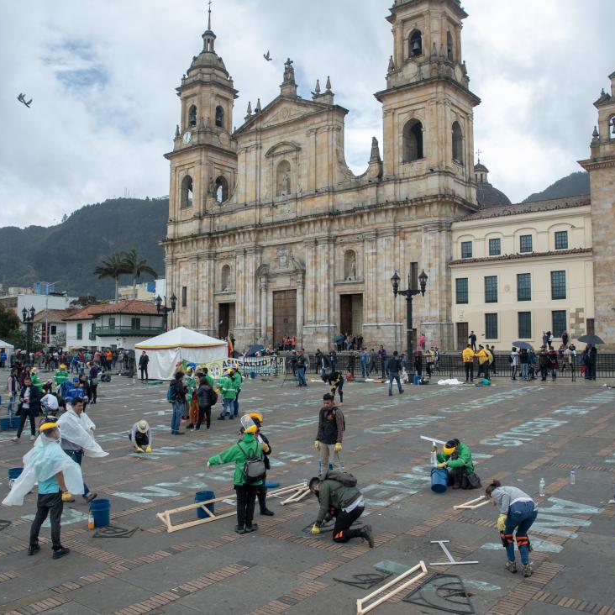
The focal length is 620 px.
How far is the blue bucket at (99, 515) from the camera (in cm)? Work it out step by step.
Edge pixels: (99, 497), (99, 528)
Actual span ≈ 40.9 cm
Span in pixels = 528 − 497 = 31 px
Depth = focal length × actual span ÷ span in pixels = 620 × 40.9 ÷ 31 = 818.0 cm
